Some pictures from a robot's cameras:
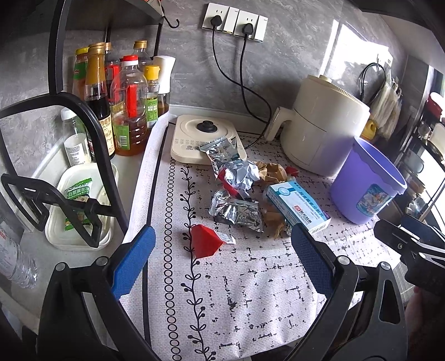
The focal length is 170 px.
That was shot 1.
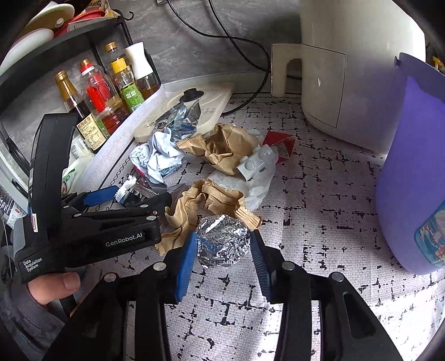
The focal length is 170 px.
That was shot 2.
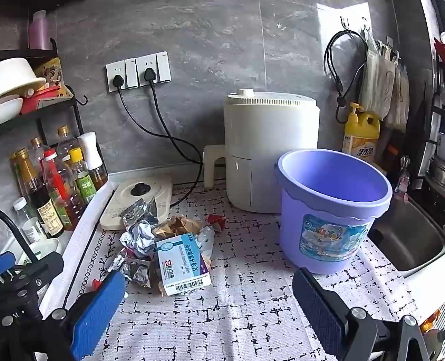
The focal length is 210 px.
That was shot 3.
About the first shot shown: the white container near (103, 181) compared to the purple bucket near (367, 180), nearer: The white container
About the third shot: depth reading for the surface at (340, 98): 556 millimeters
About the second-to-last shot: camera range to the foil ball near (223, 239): 117 millimeters
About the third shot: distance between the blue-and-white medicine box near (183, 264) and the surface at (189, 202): 269 millimeters
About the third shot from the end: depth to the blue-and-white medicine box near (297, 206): 241 millimeters
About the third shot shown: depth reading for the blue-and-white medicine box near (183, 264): 275 millimeters
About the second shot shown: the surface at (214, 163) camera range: 171 millimeters
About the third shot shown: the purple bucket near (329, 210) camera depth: 232 millimeters
